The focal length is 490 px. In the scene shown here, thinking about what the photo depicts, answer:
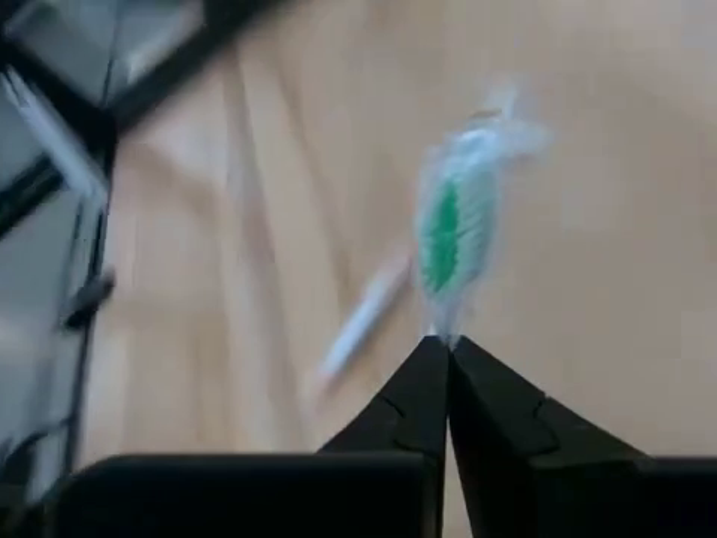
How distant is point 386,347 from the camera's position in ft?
0.769

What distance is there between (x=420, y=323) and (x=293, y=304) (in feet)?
0.280

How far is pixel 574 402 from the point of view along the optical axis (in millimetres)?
176

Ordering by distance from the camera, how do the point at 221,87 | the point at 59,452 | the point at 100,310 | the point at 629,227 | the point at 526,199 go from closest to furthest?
the point at 629,227, the point at 526,199, the point at 59,452, the point at 100,310, the point at 221,87

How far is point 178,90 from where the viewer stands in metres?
0.541

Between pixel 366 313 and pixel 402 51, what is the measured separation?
0.203 m

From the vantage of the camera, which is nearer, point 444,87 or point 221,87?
point 444,87

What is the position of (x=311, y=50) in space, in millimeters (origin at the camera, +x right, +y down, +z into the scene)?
(-39, -186, 417)

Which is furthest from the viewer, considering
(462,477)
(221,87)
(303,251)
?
(221,87)

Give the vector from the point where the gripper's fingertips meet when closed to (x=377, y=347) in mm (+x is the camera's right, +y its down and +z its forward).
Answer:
(-10, 19, 129)

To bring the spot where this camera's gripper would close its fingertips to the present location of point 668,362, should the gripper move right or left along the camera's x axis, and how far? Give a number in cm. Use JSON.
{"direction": "right", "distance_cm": 9.1}

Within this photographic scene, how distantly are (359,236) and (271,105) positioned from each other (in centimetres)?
18.9

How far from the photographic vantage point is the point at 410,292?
241mm

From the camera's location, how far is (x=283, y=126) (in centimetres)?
38.1

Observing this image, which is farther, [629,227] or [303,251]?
[303,251]

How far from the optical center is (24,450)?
329mm

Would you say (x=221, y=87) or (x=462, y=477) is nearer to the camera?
(x=462, y=477)

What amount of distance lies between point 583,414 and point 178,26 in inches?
22.44

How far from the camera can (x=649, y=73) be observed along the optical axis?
0.222 metres

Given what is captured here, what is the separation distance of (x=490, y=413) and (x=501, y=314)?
146 mm

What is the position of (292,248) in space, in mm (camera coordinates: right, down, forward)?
(-41, -13, 306)

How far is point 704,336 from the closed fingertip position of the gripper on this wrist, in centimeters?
11.6

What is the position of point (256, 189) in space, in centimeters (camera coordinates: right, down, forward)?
(-7.4, -5.8, 36.1)

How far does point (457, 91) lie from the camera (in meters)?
0.290

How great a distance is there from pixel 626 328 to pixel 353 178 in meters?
0.184

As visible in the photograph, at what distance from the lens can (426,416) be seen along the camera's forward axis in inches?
2.65

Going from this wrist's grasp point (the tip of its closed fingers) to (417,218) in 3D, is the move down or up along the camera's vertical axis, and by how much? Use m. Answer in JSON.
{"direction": "up", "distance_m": 0.046}
